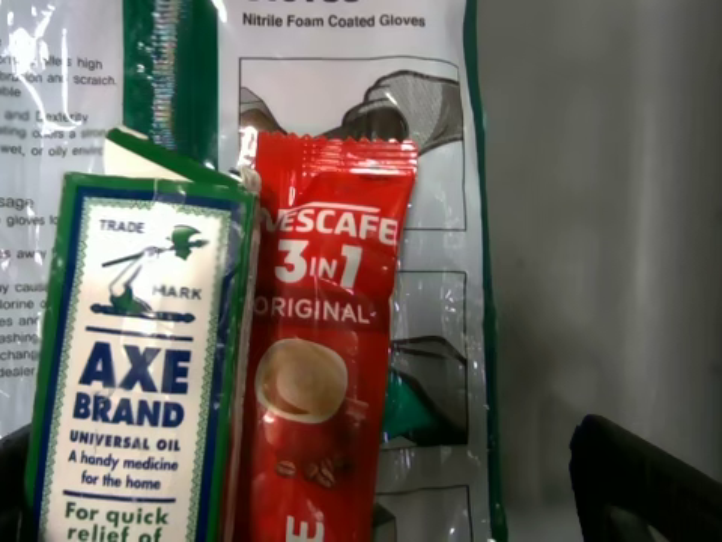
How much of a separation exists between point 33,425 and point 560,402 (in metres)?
0.115

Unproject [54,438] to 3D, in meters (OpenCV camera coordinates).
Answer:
(-0.049, 0.027, 0.073)

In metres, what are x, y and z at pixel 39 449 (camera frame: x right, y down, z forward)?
(-0.051, 0.028, 0.073)

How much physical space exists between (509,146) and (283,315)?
72 millimetres

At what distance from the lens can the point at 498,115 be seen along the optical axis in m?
0.128

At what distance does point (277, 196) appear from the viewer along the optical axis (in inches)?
4.26

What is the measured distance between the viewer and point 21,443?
7.5 cm

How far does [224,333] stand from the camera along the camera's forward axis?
0.081 metres

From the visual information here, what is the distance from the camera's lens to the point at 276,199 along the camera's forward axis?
10.8 cm

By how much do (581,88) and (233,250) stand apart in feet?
0.339

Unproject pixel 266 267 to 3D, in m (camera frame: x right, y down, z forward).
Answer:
(-0.020, -0.001, 0.104)

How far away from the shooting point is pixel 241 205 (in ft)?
0.272

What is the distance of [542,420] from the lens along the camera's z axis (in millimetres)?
125

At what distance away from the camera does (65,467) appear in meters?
0.073

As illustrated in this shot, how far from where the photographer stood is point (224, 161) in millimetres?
113
